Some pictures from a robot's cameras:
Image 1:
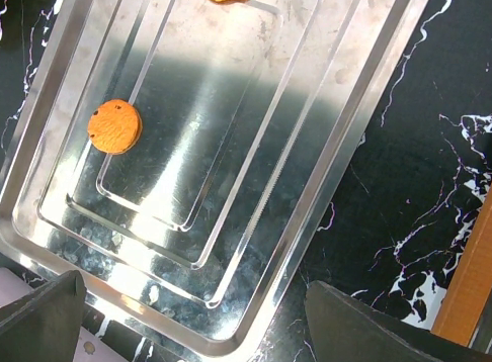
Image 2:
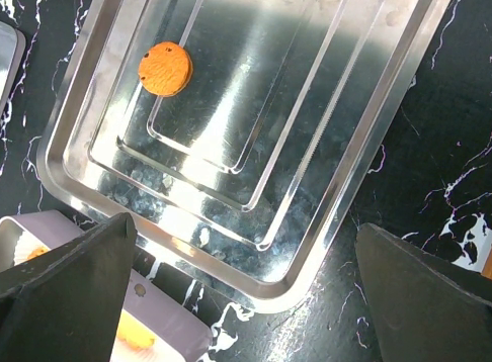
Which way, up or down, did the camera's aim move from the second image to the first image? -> up
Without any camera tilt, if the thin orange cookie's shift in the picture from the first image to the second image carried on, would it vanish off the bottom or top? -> top
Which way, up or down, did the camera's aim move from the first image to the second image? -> down
